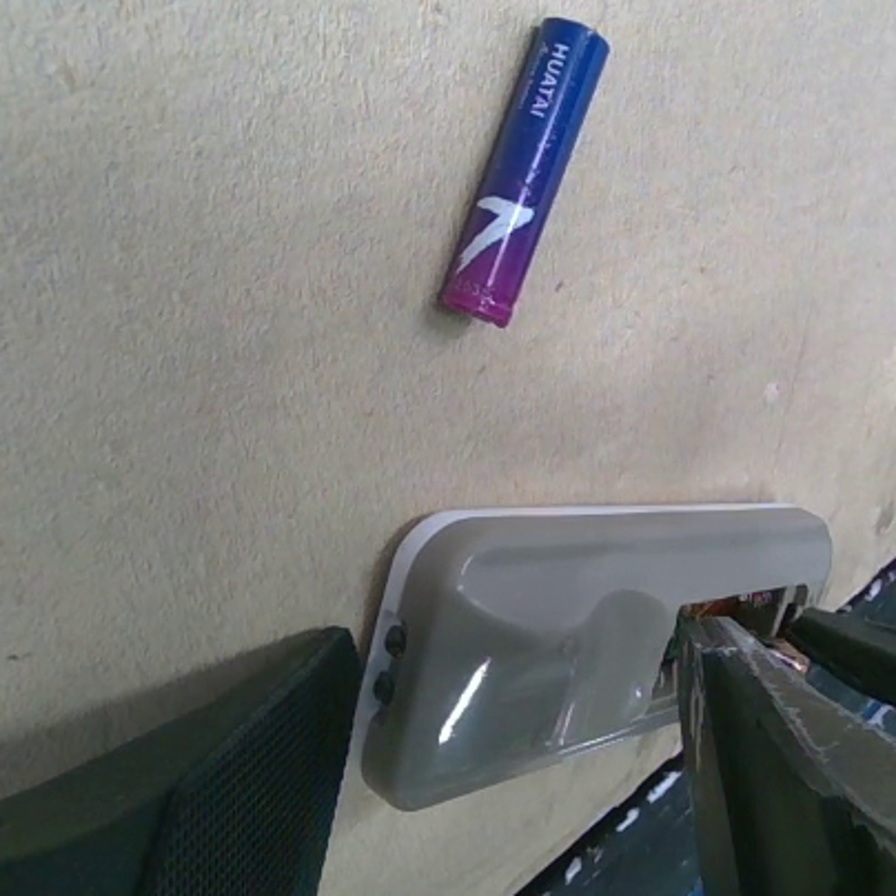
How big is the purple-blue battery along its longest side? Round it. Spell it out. four centimetres
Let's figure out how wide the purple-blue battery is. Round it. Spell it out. one centimetre
